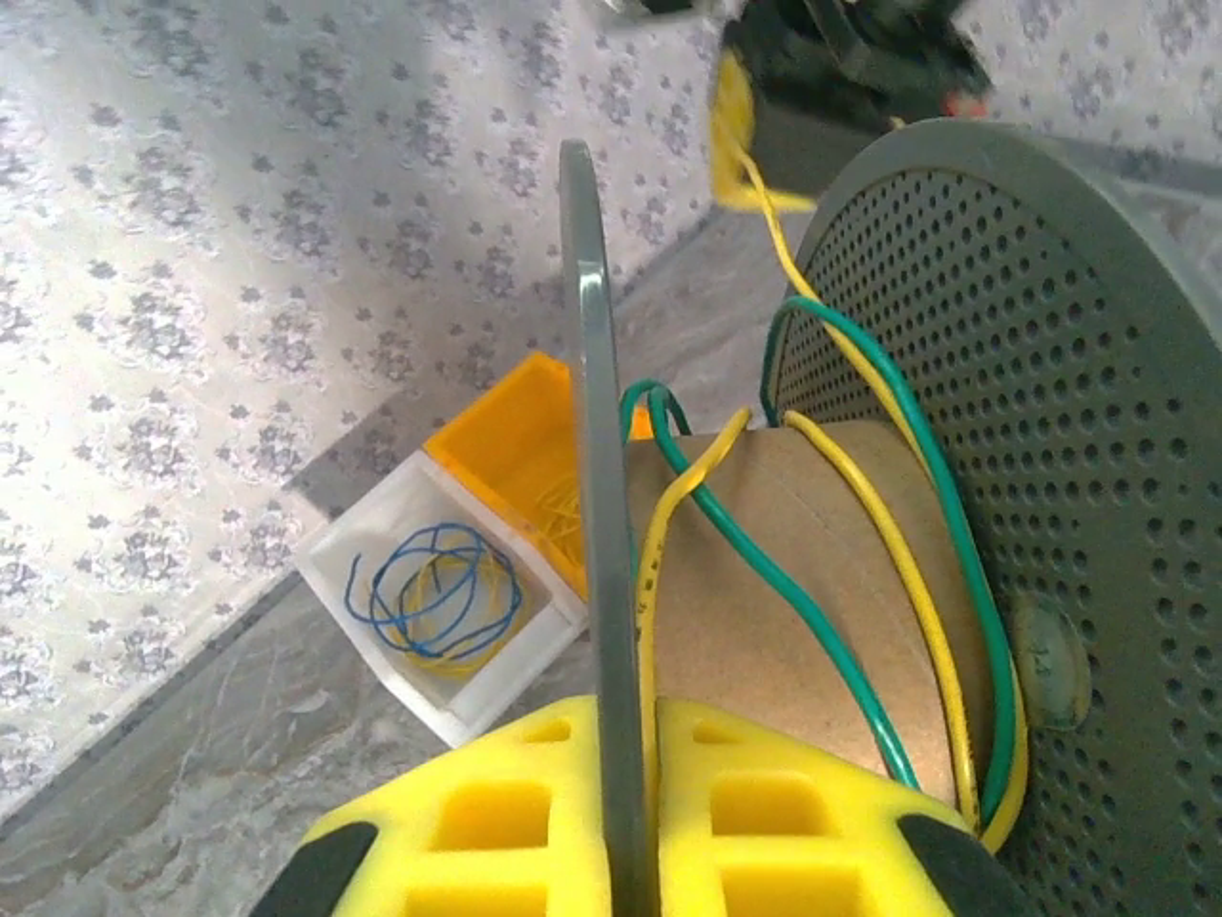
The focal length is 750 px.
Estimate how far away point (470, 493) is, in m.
0.522
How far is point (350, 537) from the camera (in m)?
0.543
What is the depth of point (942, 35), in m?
0.237
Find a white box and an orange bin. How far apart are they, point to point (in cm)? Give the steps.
White box: pixel (417, 497), depth: about 56.6 cm
Orange bin: pixel (510, 447), depth: about 61.3 cm
Offset in the image plane: about 7.5 cm
Depth offset = 61.3 - 56.6 = 4.7 cm
Straight-line distance = sqrt(offset in the image plane^2 + depth offset^2) = sqrt(7.5^2 + 4.7^2) = 8.9 cm
